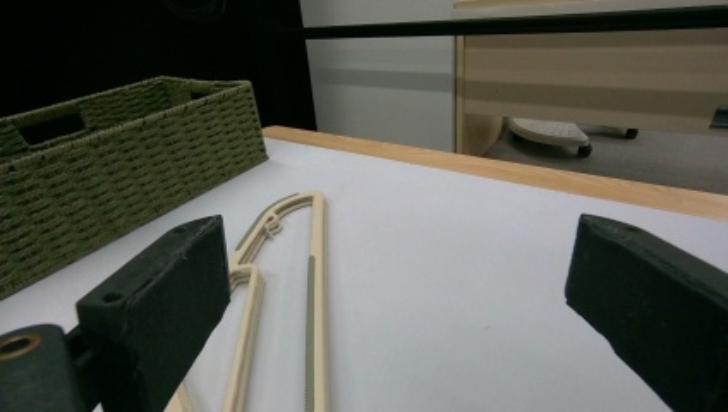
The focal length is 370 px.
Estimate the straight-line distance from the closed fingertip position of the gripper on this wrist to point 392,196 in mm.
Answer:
336

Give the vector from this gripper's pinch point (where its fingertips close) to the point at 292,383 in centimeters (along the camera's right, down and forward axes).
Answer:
(-5.6, 11.3, 13.8)

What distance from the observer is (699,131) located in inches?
44.49

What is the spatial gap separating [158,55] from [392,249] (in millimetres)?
967

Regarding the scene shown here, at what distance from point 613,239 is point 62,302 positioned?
438mm

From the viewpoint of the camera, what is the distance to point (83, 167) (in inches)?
15.44

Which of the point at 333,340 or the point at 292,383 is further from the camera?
the point at 333,340

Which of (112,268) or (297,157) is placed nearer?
(112,268)

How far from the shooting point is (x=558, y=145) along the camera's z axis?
1749 mm

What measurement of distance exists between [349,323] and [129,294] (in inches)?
9.53

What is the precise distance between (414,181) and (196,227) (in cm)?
40.2

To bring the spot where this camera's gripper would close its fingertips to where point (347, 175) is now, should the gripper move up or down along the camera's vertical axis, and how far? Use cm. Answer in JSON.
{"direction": "up", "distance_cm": 4.7}

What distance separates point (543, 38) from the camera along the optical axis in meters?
1.254

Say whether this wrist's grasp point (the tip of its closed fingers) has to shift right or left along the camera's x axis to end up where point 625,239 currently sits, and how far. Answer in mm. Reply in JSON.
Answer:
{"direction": "right", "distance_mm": 47}

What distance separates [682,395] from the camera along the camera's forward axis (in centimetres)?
6.7

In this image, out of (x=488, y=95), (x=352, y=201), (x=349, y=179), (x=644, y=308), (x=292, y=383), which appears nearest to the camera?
(x=644, y=308)

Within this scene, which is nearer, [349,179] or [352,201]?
[352,201]

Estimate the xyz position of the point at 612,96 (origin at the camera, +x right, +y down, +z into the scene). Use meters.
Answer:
(0.817, -0.357, 1.215)

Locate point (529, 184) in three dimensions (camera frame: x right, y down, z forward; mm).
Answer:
(211, -27, 472)

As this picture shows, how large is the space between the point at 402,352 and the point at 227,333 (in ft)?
0.455

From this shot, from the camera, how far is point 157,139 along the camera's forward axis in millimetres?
446

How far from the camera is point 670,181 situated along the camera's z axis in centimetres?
149.1

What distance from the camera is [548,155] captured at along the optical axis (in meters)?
1.795

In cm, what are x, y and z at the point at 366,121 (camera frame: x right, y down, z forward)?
(1.6, -40.0, 176.3)

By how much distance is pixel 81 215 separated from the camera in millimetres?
399

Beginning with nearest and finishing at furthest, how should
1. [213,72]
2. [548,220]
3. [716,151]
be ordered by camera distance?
1. [548,220]
2. [213,72]
3. [716,151]

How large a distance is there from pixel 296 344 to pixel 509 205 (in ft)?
0.861
